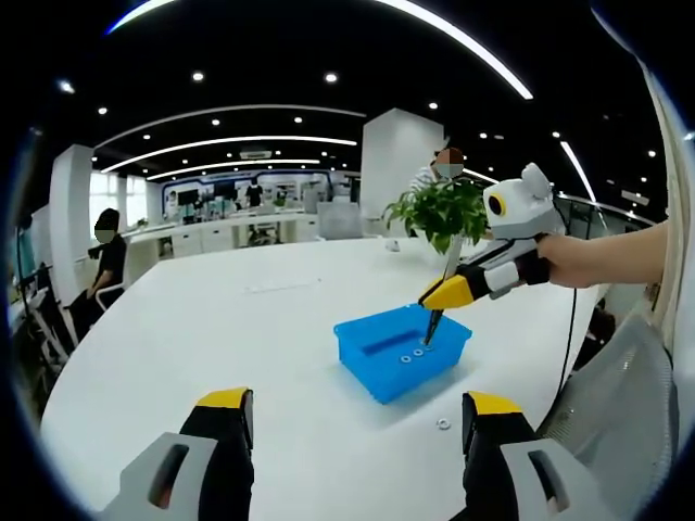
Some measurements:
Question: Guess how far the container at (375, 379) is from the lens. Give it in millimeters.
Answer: 239 mm

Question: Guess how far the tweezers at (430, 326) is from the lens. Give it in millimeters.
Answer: 232 mm

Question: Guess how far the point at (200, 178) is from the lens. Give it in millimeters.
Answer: 4225 mm

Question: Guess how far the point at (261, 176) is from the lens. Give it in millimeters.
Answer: 4653 mm

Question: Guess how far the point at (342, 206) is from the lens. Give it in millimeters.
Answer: 2364 mm

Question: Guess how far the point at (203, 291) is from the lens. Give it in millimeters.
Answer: 518 mm

